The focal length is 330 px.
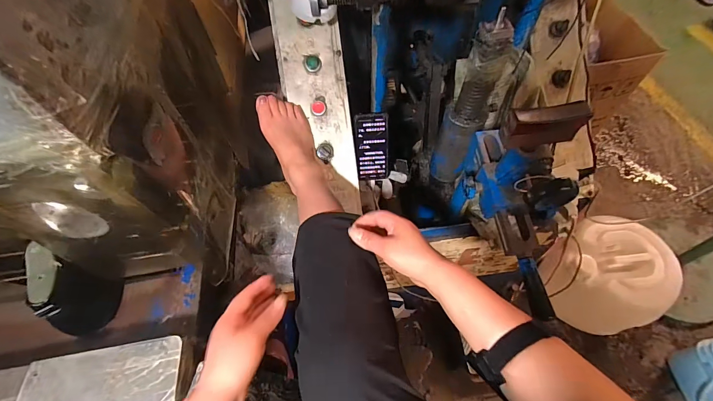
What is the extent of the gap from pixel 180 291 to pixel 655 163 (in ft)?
6.455

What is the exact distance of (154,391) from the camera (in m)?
0.460

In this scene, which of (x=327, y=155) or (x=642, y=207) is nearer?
(x=327, y=155)

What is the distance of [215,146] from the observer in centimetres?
77.7

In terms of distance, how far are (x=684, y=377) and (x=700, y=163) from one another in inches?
38.21

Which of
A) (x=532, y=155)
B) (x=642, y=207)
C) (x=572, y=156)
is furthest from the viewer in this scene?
(x=642, y=207)

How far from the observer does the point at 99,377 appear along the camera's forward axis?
0.473 m

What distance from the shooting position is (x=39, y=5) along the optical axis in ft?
1.001

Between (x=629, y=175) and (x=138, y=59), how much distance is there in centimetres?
191.4

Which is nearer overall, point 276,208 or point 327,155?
point 327,155

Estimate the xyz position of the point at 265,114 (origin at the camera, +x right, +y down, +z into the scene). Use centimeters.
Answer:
(-17.8, -16.7, 65.0)

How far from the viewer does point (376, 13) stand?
1.784ft

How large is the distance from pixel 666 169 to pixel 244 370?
194.4 centimetres

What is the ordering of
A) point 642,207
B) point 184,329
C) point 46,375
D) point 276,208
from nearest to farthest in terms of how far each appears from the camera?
point 46,375
point 184,329
point 276,208
point 642,207

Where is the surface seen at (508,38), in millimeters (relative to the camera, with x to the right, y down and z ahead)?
(207, -221, 454)

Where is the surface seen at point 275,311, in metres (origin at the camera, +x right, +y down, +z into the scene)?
(-0.095, 0.130, 0.392)

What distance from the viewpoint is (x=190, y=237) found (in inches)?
25.73

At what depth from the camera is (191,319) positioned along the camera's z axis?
59.1 cm

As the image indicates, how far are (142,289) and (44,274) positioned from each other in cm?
14.4

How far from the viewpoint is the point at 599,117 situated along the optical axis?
103.4cm

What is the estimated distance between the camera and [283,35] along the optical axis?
2.227 ft

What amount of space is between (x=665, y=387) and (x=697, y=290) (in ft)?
1.282

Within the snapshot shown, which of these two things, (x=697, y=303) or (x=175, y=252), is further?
(x=697, y=303)
